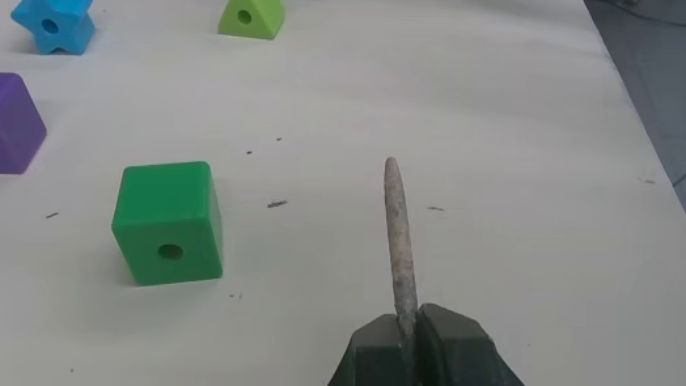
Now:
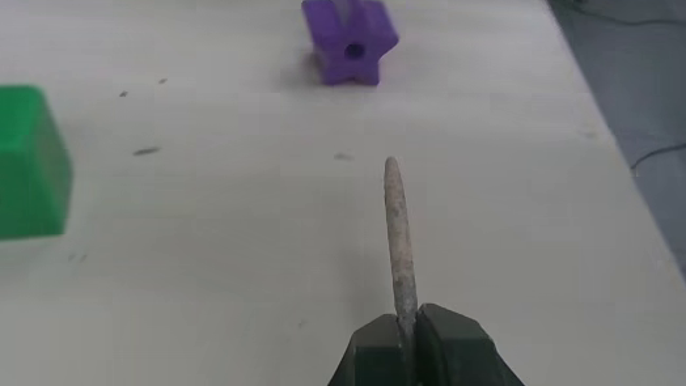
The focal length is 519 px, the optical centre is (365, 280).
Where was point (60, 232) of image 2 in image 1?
[221, 274]
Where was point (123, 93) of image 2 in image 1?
[249, 152]
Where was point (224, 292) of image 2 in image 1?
[354, 326]
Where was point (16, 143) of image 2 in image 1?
[202, 211]
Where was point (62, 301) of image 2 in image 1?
[231, 332]
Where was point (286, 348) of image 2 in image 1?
hidden
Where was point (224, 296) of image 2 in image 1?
[354, 329]
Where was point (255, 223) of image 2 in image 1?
[372, 267]
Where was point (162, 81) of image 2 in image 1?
[280, 139]
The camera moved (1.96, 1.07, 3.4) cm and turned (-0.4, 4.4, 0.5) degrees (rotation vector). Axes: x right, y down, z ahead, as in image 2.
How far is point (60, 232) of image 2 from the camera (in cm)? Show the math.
Match in image 1: (221, 274)
Lens distortion: small
Corrected for the turn = (221, 274) rotated by (0.4, -4.4, -0.5) degrees = (177, 272)
Shift in x = 177 - 60 = 117 px
Pixels from centre = 177 - 365 = -188 px
Depth = (focal length * move right - pixels from centre * move ahead) / shift = (519 * 1.96 - (-188) * 3.4) / 117 = (1017.24 - (-639.2)) / 117 = 1656.44 / 117 = 14.2 cm
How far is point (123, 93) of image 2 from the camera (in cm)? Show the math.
Match in image 1: (249, 152)
Lens distortion: small
Corrected for the turn = (249, 152) rotated by (0.4, -4.4, -0.5) degrees = (205, 147)
Shift in x = 205 - 123 = 82 px
Pixels from centre = 205 - 365 = -160 px
Depth = (focal length * move right - pixels from centre * move ahead) / shift = (519 * 1.96 - (-160) * 3.4) / 82 = (1017.24 - (-544)) / 82 = 1561.24 / 82 = 19.0 cm
